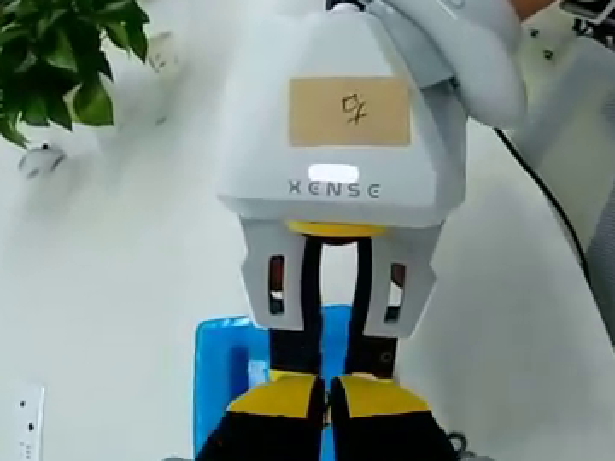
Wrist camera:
the blue container seen at x=233, y=347 or the tan label seen at x=335, y=110 farther away	the blue container
the tan label seen at x=335, y=110 major axis length	2.6 cm
